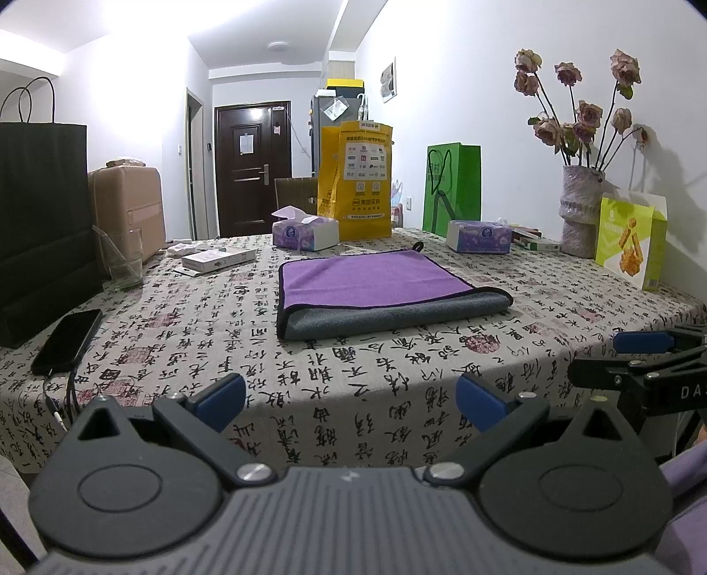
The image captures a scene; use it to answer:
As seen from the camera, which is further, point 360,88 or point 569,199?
point 360,88

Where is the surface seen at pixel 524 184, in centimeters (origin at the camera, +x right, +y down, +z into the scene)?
(64.1, -41.4, 105.8)

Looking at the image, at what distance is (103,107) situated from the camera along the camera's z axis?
185.1 centimetres

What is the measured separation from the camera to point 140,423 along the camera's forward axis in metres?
0.076

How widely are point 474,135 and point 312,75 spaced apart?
3.888 meters

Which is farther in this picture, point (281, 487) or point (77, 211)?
point (77, 211)

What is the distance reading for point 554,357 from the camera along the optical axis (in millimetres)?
293

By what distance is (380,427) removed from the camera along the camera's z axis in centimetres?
26.4

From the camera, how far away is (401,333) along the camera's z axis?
1.164 ft

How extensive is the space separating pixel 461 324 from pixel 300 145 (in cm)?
466.6

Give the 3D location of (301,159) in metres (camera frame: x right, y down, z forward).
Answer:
(-0.730, -1.963, 4.447)

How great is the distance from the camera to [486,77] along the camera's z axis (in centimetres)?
111.7

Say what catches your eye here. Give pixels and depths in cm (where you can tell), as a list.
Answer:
- calligraphy-print cloth (398, 375): 27.6 cm
- snack bag (629, 241): 50.7 cm
- flower vase (581, 213): 66.4 cm
- black bag (39, 220)
- grey underside (383, 316): 36.0 cm
- glass (122, 262)

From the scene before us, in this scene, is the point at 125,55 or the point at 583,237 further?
the point at 125,55

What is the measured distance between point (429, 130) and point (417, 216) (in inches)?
23.14

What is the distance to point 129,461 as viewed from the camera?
5.2 cm

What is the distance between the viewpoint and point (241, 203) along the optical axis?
176.38 inches

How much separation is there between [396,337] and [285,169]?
4622 millimetres
